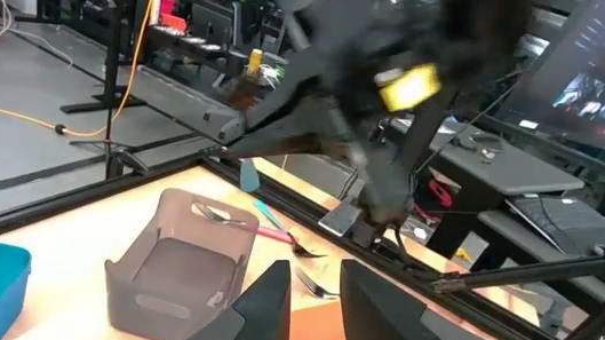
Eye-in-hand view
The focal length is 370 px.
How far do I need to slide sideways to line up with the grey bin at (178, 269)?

146 millimetres to the left or so.

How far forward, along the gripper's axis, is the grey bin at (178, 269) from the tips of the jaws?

Roughly 341 millimetres ahead of the tips.

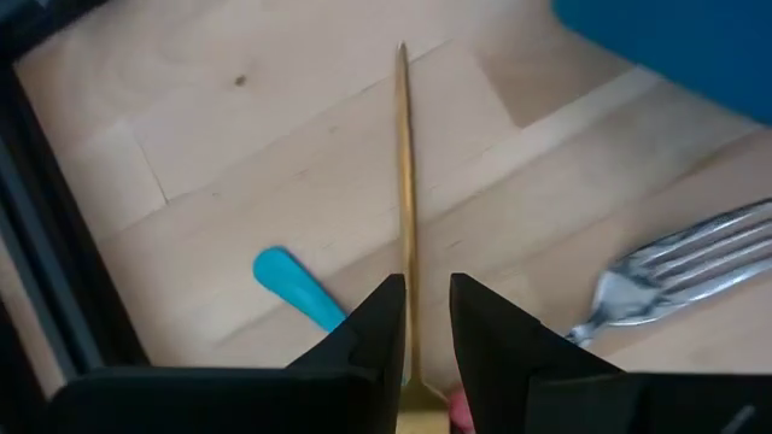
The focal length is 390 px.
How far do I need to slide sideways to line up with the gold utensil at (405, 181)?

4 millimetres to the left or so.

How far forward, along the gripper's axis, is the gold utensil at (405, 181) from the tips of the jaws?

Roughly 60 millimetres ahead of the tips.

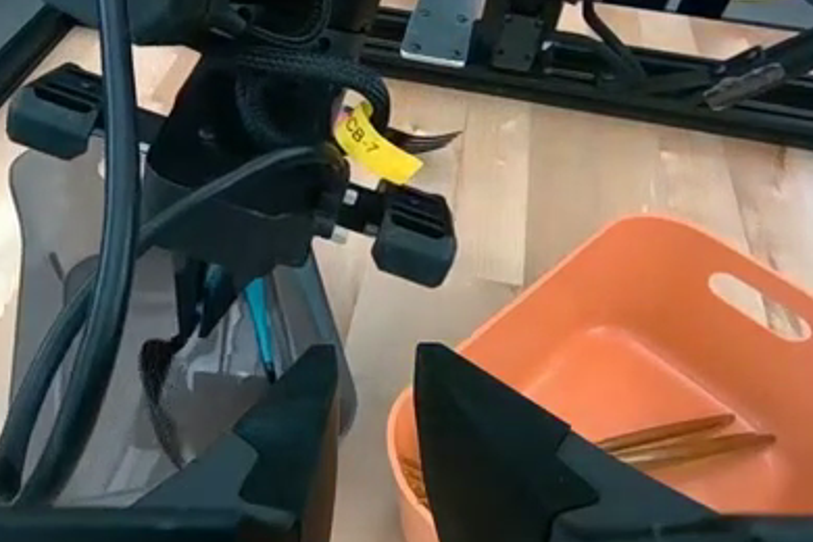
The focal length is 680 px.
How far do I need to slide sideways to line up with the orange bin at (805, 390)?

219 millimetres to the right or so.

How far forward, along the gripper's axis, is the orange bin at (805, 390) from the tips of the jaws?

Roughly 174 millimetres ahead of the tips.

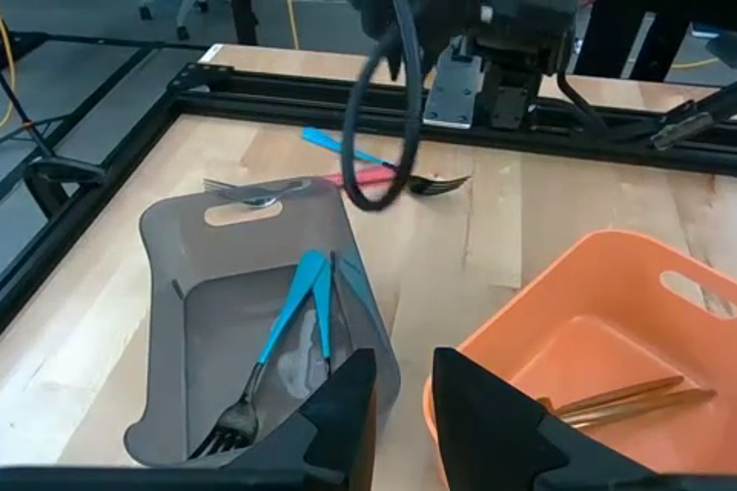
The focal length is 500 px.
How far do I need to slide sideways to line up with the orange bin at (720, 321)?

213 millimetres to the right or so.

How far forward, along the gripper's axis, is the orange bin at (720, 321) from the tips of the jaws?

Roughly 180 millimetres ahead of the tips.

